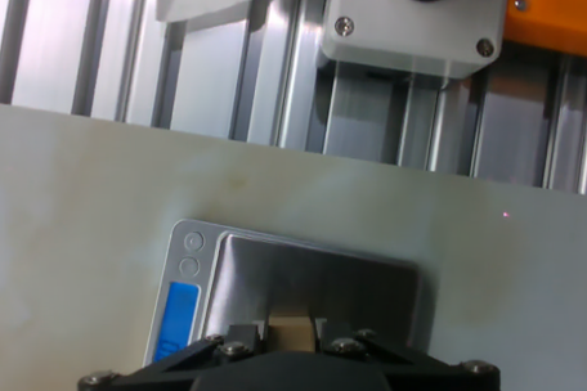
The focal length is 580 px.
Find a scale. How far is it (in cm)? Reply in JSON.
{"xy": [242, 274], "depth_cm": 27.8}
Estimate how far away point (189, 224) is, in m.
0.282
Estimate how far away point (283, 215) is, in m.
0.293
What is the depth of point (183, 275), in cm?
27.9
